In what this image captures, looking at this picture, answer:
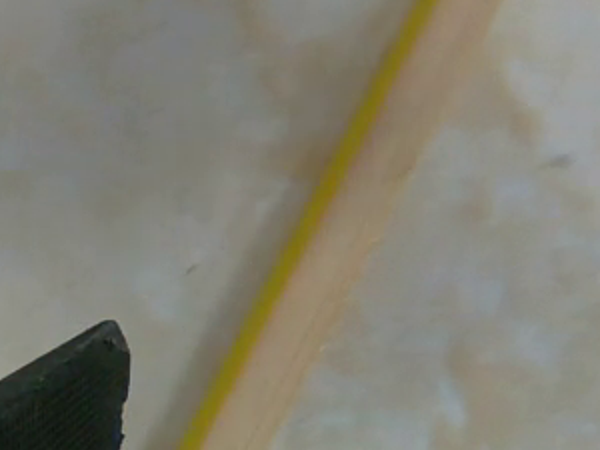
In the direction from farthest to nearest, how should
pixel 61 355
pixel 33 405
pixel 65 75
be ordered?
pixel 65 75 > pixel 61 355 > pixel 33 405

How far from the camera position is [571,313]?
256 millimetres

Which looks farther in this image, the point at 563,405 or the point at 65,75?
the point at 563,405

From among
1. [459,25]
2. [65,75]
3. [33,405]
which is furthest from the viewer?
[459,25]

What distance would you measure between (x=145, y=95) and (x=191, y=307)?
5.6 centimetres

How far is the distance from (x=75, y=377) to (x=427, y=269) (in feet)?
0.454

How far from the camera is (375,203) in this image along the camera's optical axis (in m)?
0.240

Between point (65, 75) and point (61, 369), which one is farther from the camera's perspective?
point (65, 75)

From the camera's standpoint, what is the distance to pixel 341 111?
0.236 meters

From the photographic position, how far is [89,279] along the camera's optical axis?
224mm

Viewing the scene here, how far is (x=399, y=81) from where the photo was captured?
0.786ft

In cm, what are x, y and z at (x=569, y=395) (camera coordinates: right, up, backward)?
(8.3, -5.2, -25.8)

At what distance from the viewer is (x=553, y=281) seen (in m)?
0.254

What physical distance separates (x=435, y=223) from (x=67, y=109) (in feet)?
0.337

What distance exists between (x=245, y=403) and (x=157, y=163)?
2.67 inches

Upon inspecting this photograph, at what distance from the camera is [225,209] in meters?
0.231

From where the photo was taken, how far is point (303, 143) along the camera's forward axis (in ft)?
0.769

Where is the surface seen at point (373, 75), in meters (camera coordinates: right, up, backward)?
(0.021, 0.041, -0.238)

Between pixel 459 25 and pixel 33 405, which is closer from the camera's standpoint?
pixel 33 405

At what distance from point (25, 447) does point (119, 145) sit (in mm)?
126

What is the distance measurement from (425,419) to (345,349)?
0.033 m

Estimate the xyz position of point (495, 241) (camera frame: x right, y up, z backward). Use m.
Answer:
(0.057, -0.005, -0.249)

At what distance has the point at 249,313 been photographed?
23.4 cm
